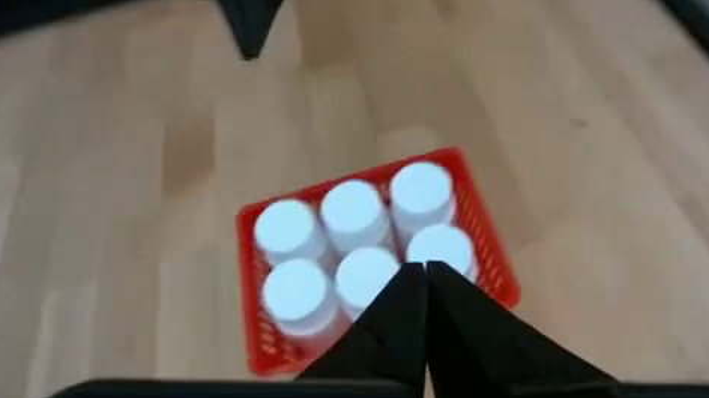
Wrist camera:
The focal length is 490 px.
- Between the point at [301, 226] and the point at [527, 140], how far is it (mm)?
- 187 millimetres
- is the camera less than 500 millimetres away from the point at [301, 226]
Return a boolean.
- True
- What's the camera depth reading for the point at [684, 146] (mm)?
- 327 millimetres
